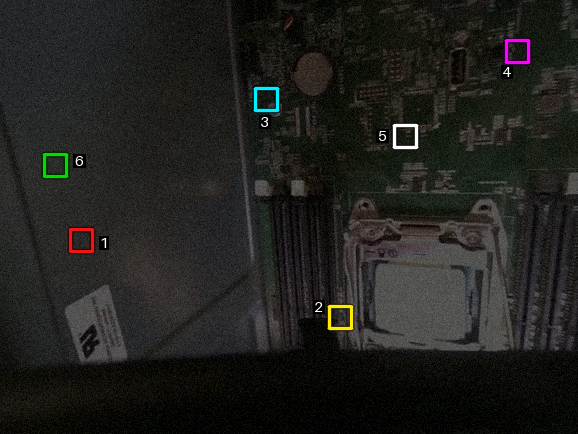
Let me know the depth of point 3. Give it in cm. 19.0 cm
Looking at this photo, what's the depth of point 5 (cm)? 16.8 cm
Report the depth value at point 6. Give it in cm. 10.3 cm
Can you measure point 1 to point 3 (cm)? 11.9 cm
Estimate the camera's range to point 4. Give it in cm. 14.3 cm
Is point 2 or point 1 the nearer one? Point 1
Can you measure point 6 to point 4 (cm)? 17.3 cm
